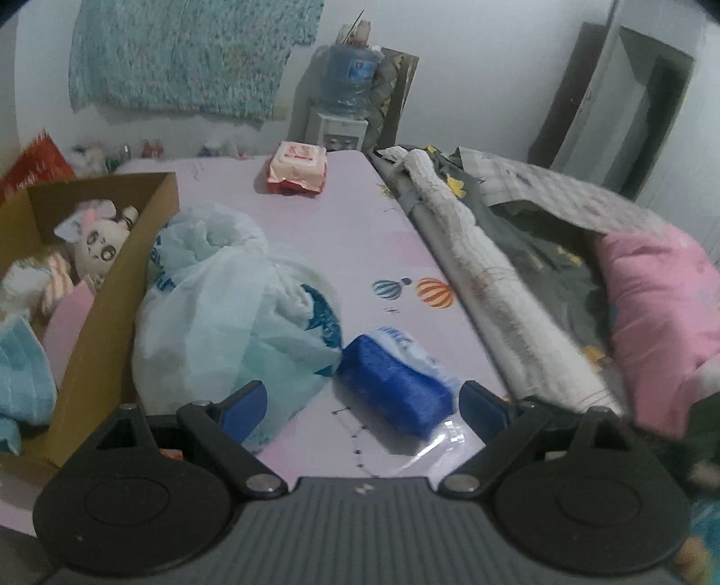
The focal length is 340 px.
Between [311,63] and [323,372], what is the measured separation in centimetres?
191.4

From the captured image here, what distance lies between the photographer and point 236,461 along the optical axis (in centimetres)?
6.9

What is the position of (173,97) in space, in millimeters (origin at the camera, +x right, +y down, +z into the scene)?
(-1054, -1191, 1388)

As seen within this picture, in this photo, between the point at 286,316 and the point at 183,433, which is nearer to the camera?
the point at 183,433

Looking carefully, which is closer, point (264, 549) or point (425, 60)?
point (264, 549)

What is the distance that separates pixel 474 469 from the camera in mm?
67

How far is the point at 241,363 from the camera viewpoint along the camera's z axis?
234 mm

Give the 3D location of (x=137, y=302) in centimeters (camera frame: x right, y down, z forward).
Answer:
(-21.9, -0.9, 27.6)

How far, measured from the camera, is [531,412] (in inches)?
3.50

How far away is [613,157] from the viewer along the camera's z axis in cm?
247.4

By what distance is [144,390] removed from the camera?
0.697 feet

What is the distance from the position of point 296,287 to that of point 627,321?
51.1 centimetres

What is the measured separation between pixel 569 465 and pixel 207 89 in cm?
207.9

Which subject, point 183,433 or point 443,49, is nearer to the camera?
point 183,433

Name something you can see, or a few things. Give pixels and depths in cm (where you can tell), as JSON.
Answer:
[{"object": "cardboard box", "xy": [113, 279], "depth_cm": 22.6}, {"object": "light blue cloth", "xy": [23, 378]}, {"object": "pink pillow", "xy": [653, 306], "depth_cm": 38.4}, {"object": "knotted white plastic bag", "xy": [225, 315], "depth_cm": 23.1}, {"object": "water dispenser", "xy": [347, 90]}, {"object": "hanging teal cloth", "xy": [180, 54], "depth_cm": 122.9}]

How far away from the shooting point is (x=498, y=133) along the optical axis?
2.098 metres

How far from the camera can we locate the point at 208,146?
161.5 centimetres

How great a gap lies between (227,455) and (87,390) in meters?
0.198
